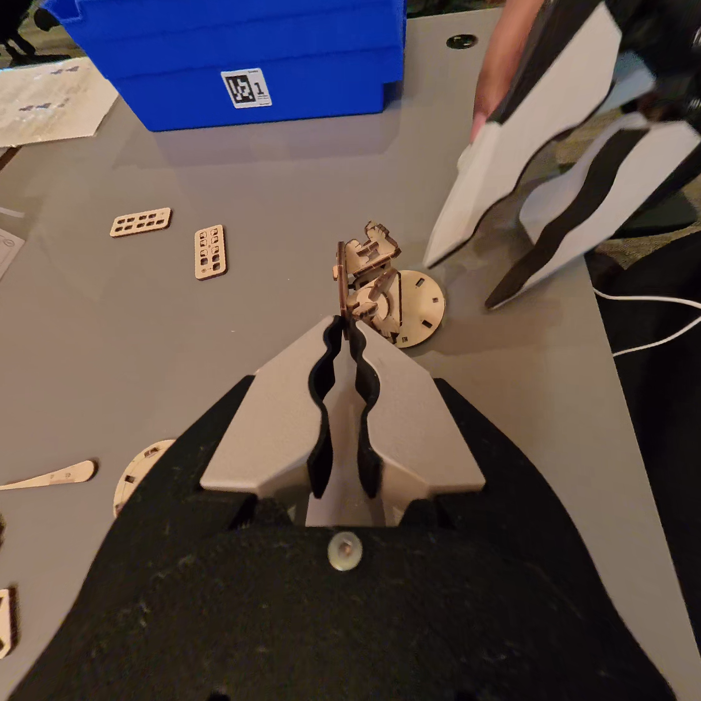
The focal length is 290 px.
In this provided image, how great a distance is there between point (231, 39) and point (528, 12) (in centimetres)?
24.9

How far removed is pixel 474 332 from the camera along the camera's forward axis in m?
0.186

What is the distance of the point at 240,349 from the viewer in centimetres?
20.0

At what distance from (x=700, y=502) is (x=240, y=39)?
43.6cm

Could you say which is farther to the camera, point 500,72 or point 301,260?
point 301,260

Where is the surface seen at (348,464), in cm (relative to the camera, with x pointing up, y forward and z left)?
(-6.3, 16.2, 0.1)

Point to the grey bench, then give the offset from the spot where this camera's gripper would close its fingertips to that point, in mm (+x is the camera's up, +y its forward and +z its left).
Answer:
(152, 341), offset (-8, 59, 143)

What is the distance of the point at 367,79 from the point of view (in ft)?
0.885

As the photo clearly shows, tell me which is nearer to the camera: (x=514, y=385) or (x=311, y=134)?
(x=514, y=385)

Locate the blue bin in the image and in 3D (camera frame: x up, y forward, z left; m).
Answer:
(242, 45), at (0.262, 0.253, 0.092)

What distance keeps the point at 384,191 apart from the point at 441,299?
12.6 centimetres

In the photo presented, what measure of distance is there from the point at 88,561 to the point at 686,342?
1.148 feet

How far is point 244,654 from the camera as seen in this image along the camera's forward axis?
40 millimetres

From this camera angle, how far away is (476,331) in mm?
186

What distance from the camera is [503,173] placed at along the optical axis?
0.413 feet

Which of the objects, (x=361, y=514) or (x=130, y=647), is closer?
(x=130, y=647)

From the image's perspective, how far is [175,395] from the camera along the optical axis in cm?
19.1

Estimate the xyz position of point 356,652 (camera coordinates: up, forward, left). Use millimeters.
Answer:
(-41, 40, -1)

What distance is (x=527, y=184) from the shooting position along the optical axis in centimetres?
23.3

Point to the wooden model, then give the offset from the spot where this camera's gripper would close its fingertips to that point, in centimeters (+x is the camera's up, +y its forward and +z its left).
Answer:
(373, 288), offset (1.5, -1.6, -1.1)
